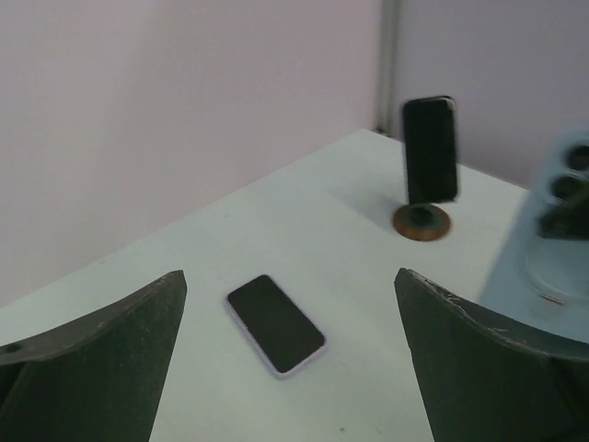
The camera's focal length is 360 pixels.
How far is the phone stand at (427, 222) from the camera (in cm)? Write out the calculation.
True size ≈ 9.1 cm
Opposite edges: (392, 222), (450, 222)
Size in pixels = 450 − 392 = 58 px
Distance = focal length × true size ÷ size in pixels = 360 × 9.1 ÷ 58 = 56.5 cm
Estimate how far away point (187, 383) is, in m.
0.41
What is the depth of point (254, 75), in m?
0.63
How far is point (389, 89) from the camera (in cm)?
84.4
